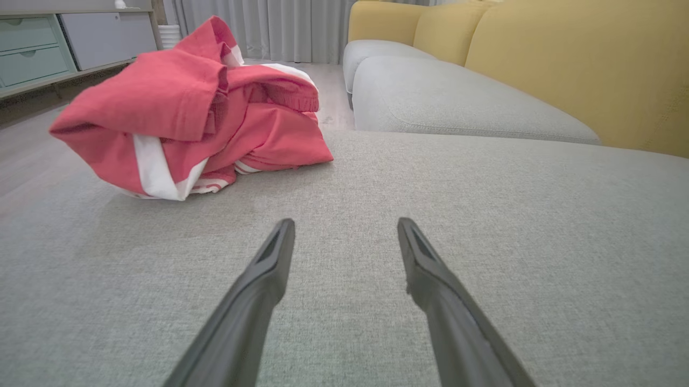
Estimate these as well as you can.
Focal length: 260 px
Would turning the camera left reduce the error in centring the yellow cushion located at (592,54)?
No
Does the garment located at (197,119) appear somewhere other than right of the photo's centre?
Yes
